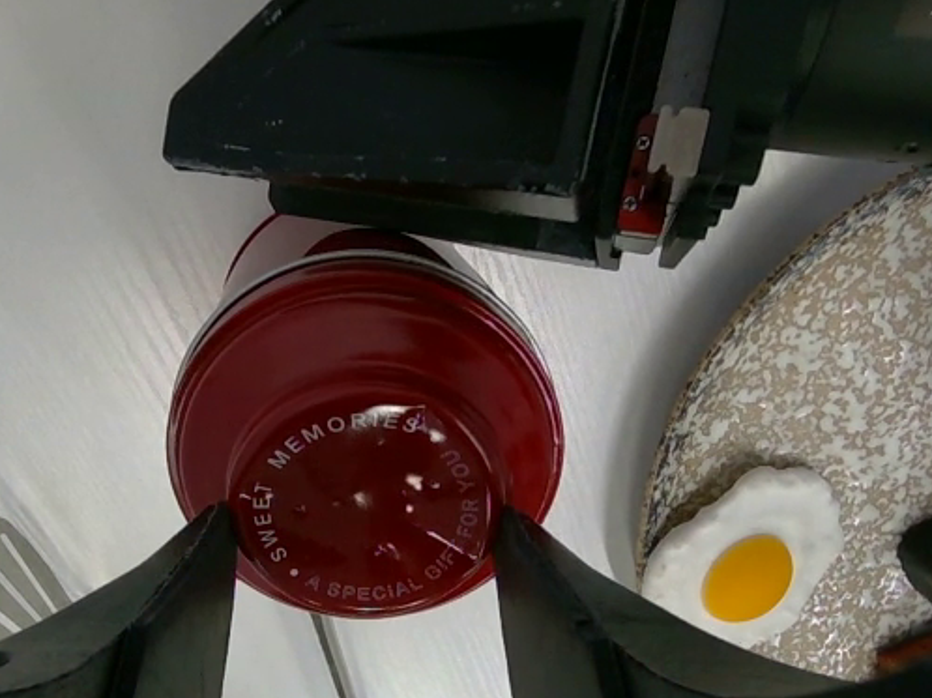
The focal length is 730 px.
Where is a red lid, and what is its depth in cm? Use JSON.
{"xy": [362, 405], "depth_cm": 13.0}
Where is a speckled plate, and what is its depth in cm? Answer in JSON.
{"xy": [843, 373], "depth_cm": 26.7}
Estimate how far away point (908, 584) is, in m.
0.314
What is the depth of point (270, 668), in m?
0.313
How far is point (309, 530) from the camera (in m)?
0.140
